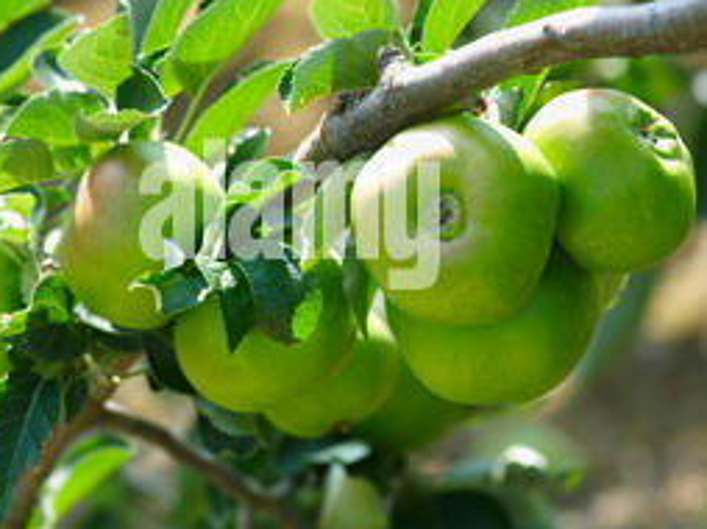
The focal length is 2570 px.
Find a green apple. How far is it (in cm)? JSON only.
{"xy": [455, 218], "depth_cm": 83.6}
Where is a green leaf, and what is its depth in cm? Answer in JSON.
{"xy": [549, 4], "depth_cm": 90.4}
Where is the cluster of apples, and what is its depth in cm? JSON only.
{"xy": [416, 341], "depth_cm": 87.9}
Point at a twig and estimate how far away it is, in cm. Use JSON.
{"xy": [210, 471], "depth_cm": 107.4}
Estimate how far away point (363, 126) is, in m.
0.890
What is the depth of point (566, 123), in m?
0.858
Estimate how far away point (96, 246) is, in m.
0.884
